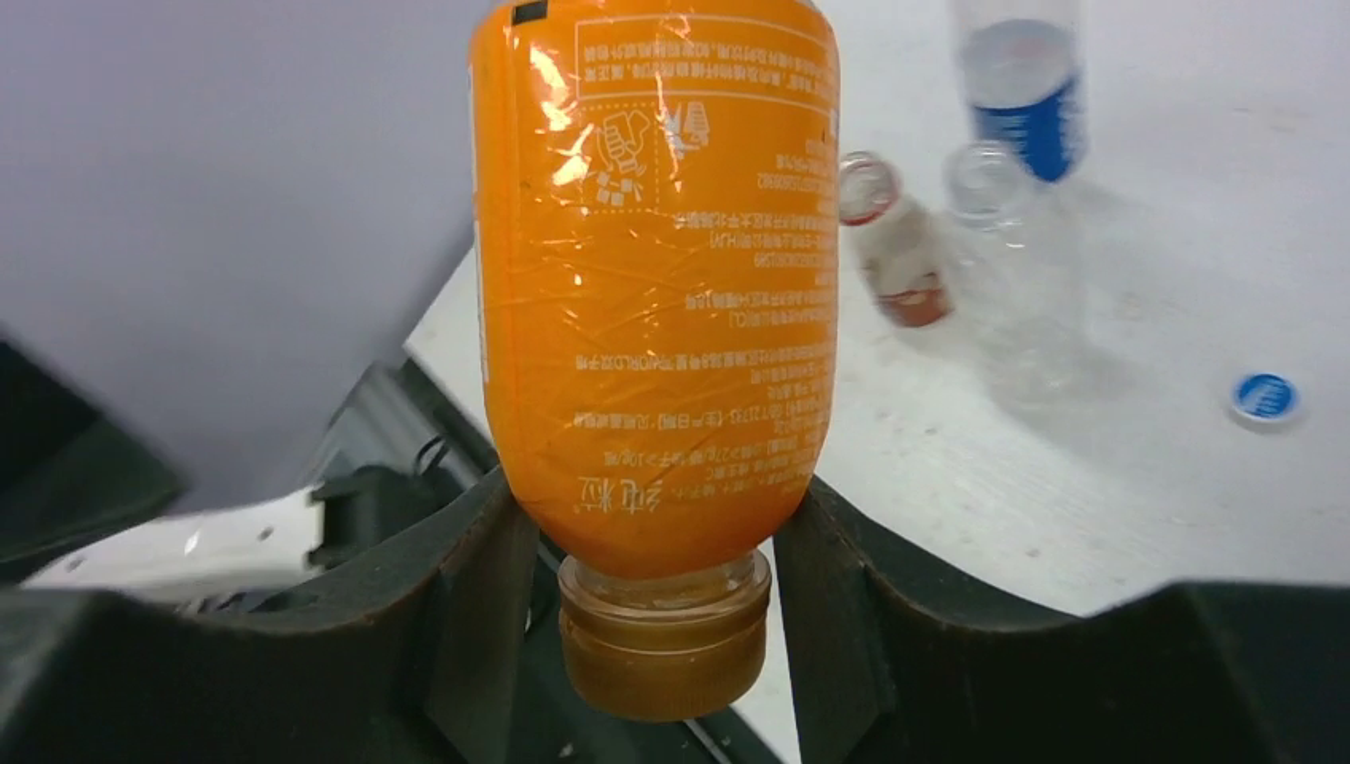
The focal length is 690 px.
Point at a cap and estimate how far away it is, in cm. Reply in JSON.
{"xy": [663, 640], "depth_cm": 11.5}
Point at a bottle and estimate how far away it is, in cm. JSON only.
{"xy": [658, 112], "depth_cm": 9.4}
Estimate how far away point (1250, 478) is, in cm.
35.8
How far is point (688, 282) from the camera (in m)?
0.10
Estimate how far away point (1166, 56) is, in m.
0.45
